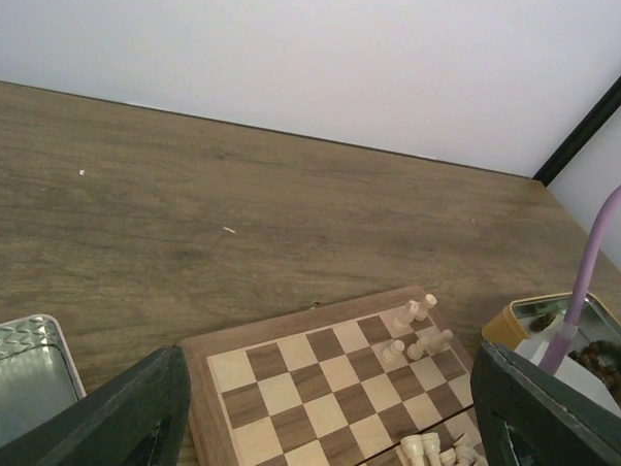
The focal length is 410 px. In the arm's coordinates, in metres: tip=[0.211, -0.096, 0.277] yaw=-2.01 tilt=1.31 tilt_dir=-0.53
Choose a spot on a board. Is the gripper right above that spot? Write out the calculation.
Board: at (294, 389)
Going straight down, the gripper lands: below the image
Error right in the image ≈ 0.053 m
Error up in the image ≈ 0.119 m
Image right, in the arm's axes = (cos(yaw), sin(yaw)) = (cos(-2.01), sin(-2.01)) = (-0.425, -0.905)
Image up, in the arm's axes = (-sin(yaw), cos(yaw)) = (0.905, -0.425)
Move = error right × image right + error up × image up = 0.053 × (-0.425, -0.905) + 0.119 × (0.905, -0.425) = (0.085, -0.099) m
Target = tip + move = (0.211, -0.096) + (0.085, -0.099) = (0.296, -0.195) m
Distance to move = √(0.085² + (-0.099)²) = 0.130 m
Lined up (within 0.02 m)? 0.130 ≥ 0.02, so no
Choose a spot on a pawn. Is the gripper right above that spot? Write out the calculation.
Pawn: at (392, 352)
Going straight down, the gripper lands: below the image
Error right in the image ≈ 0.146 m
Error up in the image ≈ 0.168 m
Image right, in the arm's axes = (cos(yaw), sin(yaw)) = (cos(-2.01), sin(-2.01)) = (-0.425, -0.905)
Image up, in the arm's axes = (-sin(yaw), cos(yaw)) = (0.905, -0.425)
Move = error right × image right + error up × image up = 0.146 × (-0.425, -0.905) + 0.168 × (0.905, -0.425) = (0.090, -0.204) m
Target = tip + move = (0.211, -0.096) + (0.090, -0.204) = (0.301, -0.300) m
Distance to move = √(0.090² + (-0.204)²) = 0.223 m
Lined up (within 0.02 m)? 0.223 ≥ 0.02, so no
